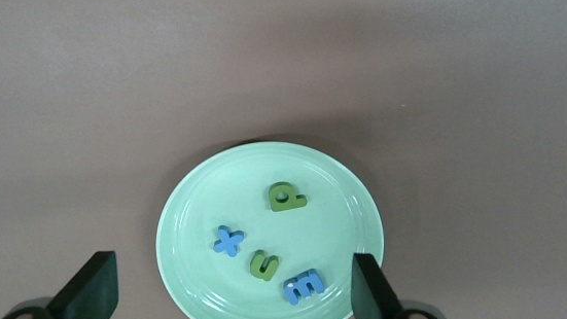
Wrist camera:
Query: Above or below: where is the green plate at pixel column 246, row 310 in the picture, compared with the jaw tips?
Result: Below
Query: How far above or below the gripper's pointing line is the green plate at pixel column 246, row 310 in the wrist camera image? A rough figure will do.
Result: Down by 137 mm
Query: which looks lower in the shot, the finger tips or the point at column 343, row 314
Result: The point at column 343, row 314
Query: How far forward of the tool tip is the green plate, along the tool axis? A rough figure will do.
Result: Around 210 mm
